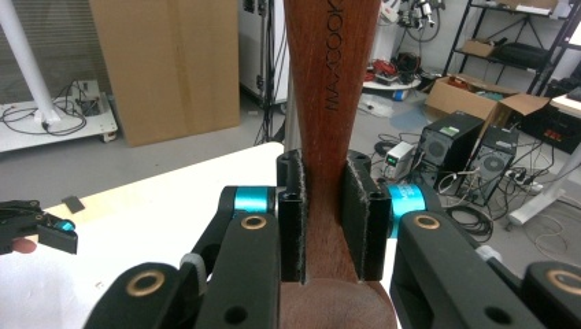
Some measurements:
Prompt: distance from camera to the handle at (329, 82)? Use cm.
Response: 8 cm

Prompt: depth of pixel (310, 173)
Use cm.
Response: 9 cm

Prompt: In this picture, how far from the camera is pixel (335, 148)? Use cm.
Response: 9 cm

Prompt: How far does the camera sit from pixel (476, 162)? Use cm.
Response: 148 cm

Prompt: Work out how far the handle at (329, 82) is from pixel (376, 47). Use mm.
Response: 3008 mm

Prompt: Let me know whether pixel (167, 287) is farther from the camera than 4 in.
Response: no

